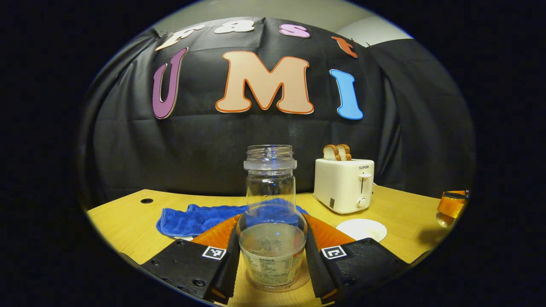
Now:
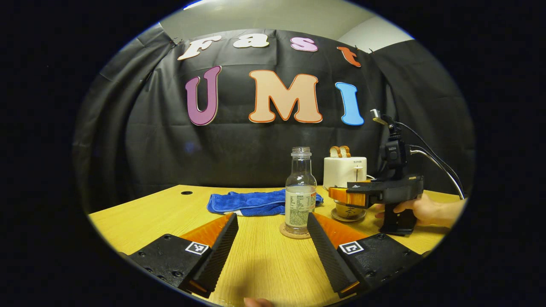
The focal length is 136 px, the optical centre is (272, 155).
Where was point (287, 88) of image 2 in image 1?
[269, 70]
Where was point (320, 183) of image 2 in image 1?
[309, 192]
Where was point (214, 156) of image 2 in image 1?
[176, 156]
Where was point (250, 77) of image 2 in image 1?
[224, 59]
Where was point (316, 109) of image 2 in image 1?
[306, 97]
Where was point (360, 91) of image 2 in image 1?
[358, 82]
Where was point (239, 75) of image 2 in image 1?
[212, 59]
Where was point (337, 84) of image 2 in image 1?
[331, 71]
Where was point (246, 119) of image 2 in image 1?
[213, 108]
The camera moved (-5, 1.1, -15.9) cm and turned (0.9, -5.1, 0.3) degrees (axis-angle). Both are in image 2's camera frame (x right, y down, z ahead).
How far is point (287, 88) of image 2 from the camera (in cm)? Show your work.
Same point in image 1: (269, 70)
Lens distortion: too large to triangulate
Estimated depth ≈ 63.2 cm
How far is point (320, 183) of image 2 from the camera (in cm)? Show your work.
Same point in image 1: (309, 192)
Lens distortion: too large to triangulate
Estimated depth ≈ 69.4 cm
